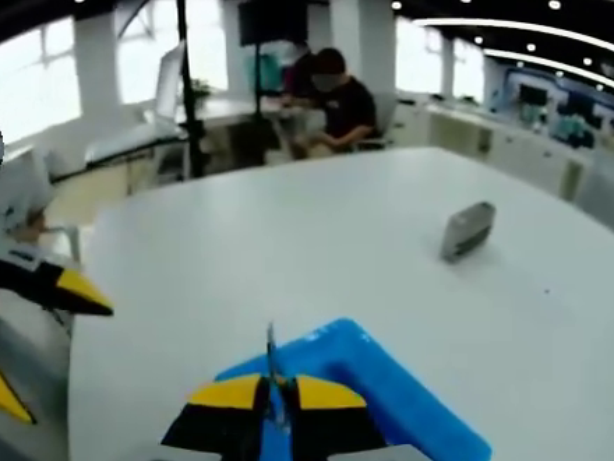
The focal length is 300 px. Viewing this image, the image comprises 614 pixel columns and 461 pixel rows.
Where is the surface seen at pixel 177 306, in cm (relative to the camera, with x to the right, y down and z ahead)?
(-14.8, 8.9, 31.2)

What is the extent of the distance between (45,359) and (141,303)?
0.142 metres

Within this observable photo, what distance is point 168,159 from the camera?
6.456ft

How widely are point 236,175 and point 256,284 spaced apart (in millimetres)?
425

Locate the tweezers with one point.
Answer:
(271, 355)

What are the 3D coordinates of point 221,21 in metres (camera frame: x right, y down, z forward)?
(-1.083, -2.856, 3.170)

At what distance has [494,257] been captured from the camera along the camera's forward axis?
0.411 m

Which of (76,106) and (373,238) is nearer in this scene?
(373,238)

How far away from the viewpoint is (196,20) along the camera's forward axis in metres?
3.011

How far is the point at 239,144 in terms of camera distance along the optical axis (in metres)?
2.581

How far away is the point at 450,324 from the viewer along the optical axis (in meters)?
0.297

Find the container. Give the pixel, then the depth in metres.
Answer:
[417, 418], 0.174 metres

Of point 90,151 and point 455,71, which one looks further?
point 455,71

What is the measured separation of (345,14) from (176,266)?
389.5cm

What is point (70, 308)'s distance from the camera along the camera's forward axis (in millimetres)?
153

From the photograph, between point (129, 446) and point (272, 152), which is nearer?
point (129, 446)

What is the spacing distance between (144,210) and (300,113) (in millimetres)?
1800

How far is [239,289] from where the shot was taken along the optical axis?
1.131 ft

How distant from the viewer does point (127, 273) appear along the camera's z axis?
1.174 ft
